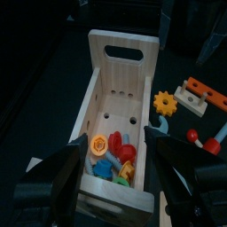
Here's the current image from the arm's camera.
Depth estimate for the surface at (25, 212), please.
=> roughly 6.9 centimeters
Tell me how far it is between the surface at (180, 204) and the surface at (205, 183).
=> roughly 3.6 centimeters
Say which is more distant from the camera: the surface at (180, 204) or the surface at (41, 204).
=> the surface at (180, 204)
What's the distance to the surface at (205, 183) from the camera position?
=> roughly 7.1 centimeters
